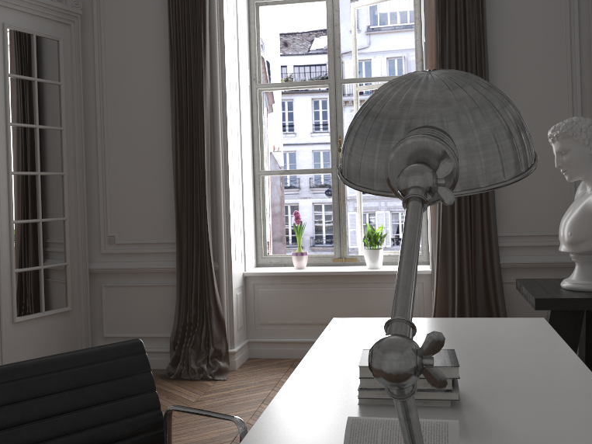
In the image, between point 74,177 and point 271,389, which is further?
point 74,177

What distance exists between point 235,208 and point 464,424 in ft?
12.5

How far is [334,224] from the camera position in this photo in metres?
5.69

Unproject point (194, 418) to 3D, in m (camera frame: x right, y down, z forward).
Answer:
(-0.60, 1.15, 4.10)

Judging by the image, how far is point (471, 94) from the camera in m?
0.70

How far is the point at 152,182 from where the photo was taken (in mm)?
5276

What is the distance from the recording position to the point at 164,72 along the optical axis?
522cm

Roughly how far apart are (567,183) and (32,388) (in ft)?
13.1

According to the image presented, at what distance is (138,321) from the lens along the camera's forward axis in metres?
5.34

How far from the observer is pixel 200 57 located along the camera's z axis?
5.10m

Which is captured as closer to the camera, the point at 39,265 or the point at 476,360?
the point at 476,360

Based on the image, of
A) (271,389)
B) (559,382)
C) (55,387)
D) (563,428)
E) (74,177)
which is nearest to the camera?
(563,428)

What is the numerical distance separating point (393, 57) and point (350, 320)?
5998 mm

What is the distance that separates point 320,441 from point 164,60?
4178 mm

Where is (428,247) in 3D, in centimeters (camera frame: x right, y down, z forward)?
(108, 20, 556)

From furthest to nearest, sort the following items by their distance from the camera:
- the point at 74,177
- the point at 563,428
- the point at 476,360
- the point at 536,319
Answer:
the point at 74,177 → the point at 536,319 → the point at 476,360 → the point at 563,428

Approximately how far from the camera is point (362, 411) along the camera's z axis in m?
1.76

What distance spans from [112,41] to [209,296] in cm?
210

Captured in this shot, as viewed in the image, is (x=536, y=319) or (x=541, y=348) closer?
(x=541, y=348)

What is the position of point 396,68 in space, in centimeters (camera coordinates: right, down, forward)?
(124, -189, 836)

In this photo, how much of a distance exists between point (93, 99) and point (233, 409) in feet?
8.69

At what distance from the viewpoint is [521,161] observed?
71cm

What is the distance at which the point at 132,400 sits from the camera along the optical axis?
5.99 ft
